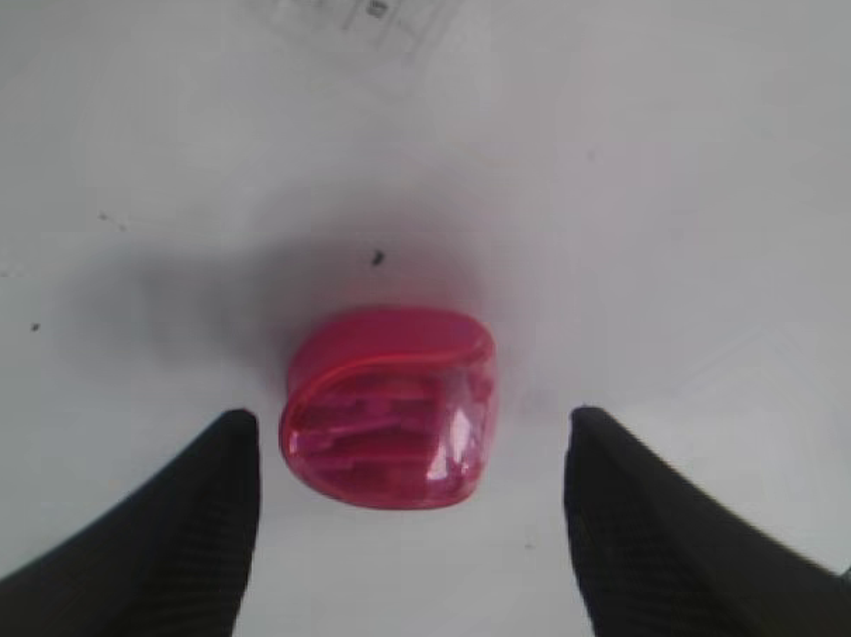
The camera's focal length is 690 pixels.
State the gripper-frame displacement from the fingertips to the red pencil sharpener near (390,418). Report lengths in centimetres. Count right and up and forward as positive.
-0.4, 0.5, 0.5
